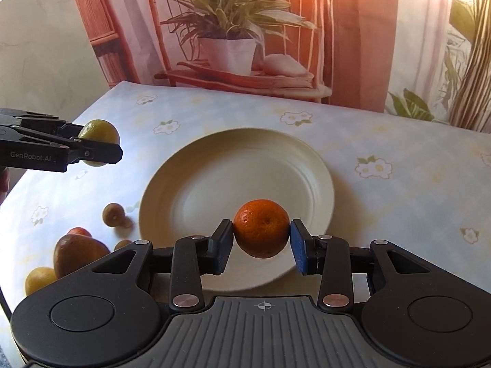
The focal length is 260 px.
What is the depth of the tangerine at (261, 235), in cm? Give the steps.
Actual span ≈ 3.3 cm
Edges: (261, 199), (261, 258)
Span in pixels = 258 - 199 = 59 px
Distance from the camera = focal length × actual span / span in pixels = 260 × 3.3 / 59 = 14.5 cm
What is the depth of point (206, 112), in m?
0.400
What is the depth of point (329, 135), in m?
0.327
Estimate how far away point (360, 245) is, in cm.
21.7
